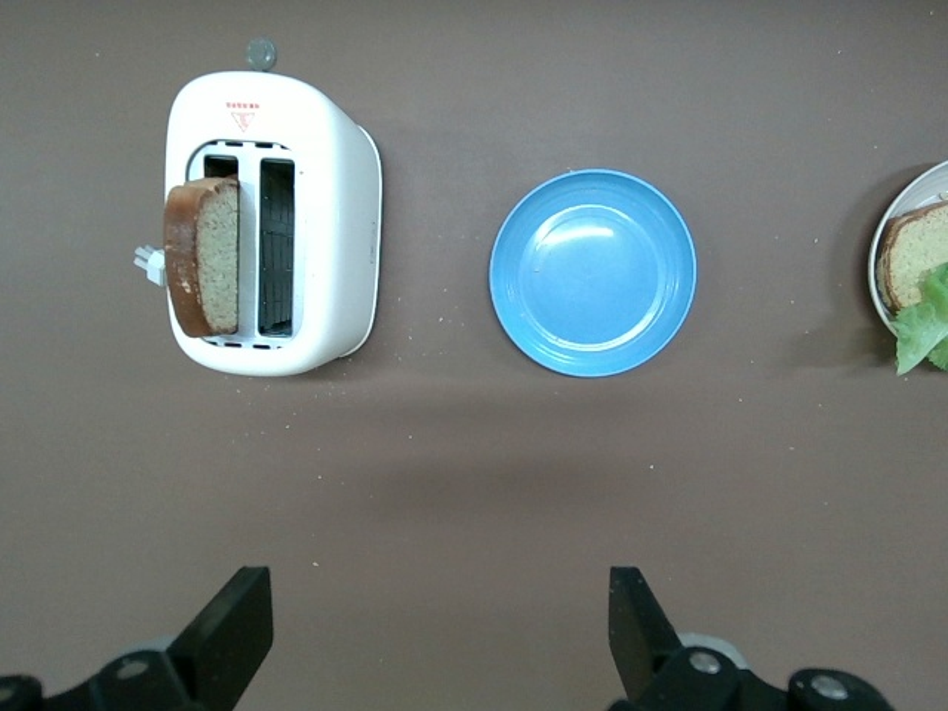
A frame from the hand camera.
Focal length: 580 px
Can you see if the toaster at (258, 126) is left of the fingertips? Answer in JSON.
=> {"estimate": true}
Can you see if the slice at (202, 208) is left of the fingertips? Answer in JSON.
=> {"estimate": true}
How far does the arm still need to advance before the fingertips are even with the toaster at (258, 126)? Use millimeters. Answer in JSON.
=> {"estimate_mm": 262}
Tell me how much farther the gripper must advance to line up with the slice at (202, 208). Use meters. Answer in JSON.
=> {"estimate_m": 0.209}
